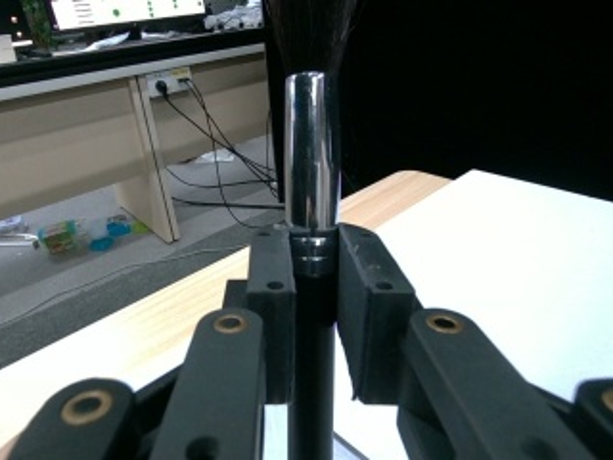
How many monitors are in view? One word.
One
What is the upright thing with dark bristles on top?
A makeup brush
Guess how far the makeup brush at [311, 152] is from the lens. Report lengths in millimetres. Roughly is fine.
98 millimetres
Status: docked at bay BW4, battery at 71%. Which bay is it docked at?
It is docked at bay BW4.
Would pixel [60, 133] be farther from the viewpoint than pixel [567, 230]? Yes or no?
yes
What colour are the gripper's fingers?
The gripper's fingers are black.
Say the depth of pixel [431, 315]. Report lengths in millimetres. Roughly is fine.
75 millimetres
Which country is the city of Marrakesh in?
Marrakesh is in Morocco.
